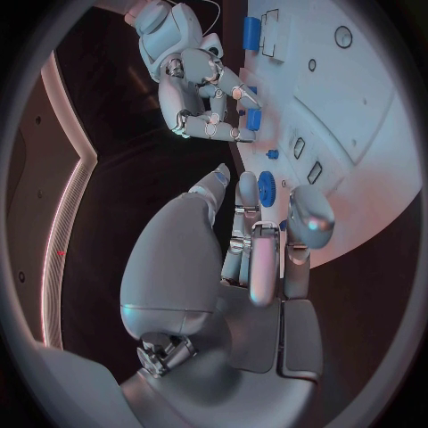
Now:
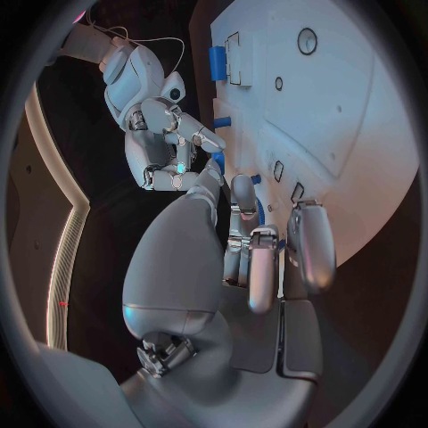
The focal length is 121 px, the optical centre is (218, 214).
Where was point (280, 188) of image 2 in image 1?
[298, 165]
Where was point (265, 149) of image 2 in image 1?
[288, 124]
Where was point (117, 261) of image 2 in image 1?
[121, 215]
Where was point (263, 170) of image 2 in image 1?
[283, 145]
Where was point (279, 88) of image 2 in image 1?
[312, 69]
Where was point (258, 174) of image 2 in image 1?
[276, 149]
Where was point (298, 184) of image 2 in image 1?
[317, 163]
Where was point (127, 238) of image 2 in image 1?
[133, 193]
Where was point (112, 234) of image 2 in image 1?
[119, 187]
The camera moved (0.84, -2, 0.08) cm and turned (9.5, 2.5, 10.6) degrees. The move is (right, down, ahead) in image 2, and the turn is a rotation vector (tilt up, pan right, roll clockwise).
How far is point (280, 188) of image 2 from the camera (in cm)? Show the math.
Same point in image 1: (298, 165)
Lens distortion: too large to triangulate
Depth by eye ≈ 15.1 cm
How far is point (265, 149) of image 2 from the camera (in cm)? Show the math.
Same point in image 1: (288, 124)
Lens distortion: too large to triangulate
Depth by eye ≈ 16.4 cm
